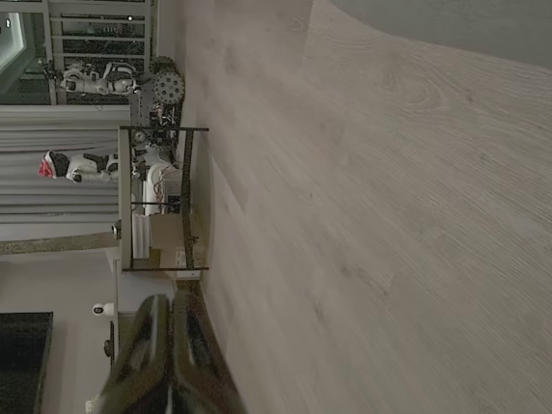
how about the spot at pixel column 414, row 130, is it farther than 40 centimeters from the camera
yes
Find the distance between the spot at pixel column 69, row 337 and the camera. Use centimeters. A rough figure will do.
roughly 253 centimeters
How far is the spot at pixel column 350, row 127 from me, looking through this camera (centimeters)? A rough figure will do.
roughly 107 centimeters
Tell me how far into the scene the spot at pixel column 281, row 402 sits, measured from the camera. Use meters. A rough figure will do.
roughly 1.52 meters
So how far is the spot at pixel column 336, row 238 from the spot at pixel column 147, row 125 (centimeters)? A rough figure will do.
roughly 266 centimeters
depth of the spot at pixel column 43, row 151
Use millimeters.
roughly 3579 millimeters
